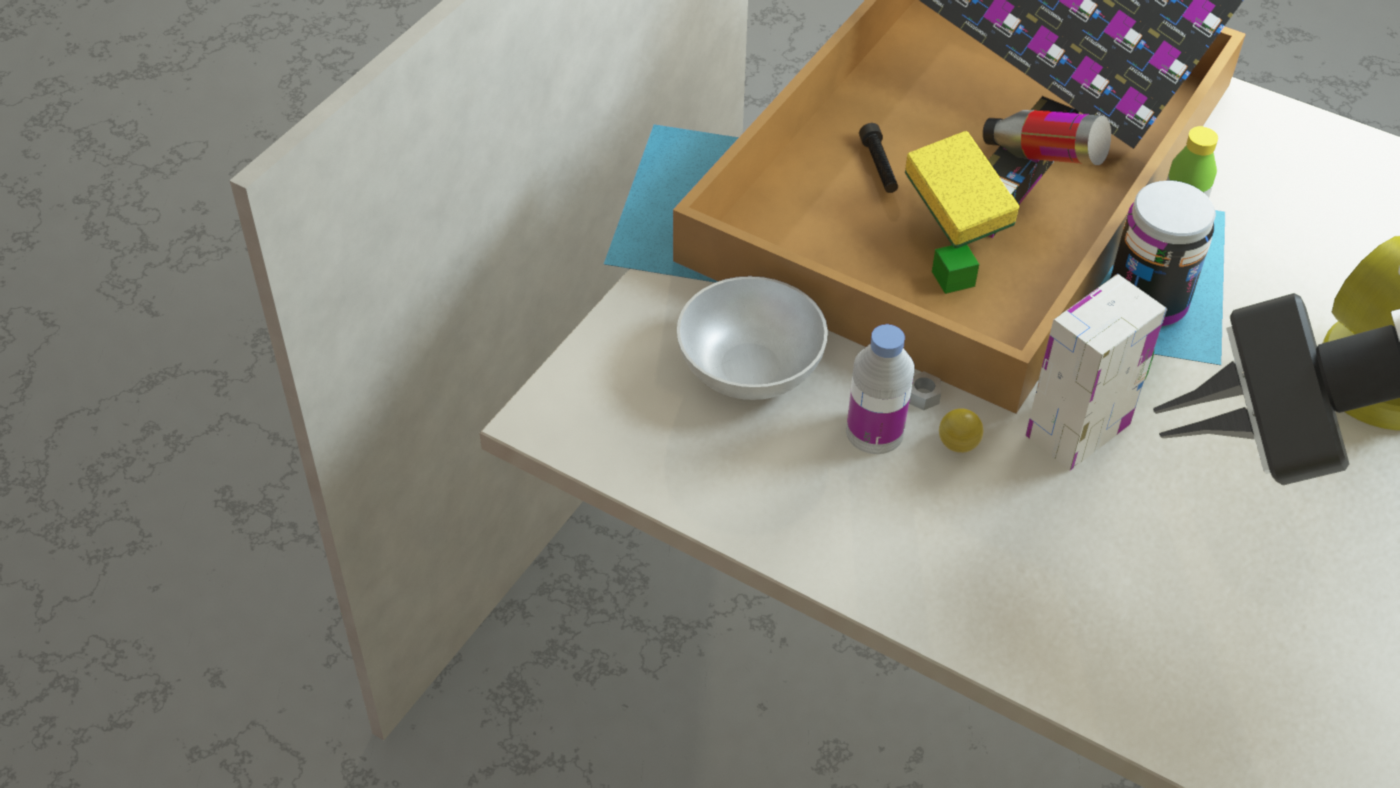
**The box at [1094, 371] — real length (m)? A rough figure will do. Leave out the unit.**
0.2

**The bottle at [1051, 136] and the box at [1094, 371]: which is further from the camera?**
bottle

**Test: the sponge at [961, 189] width greater than 0.048 m? Yes or no?**
yes

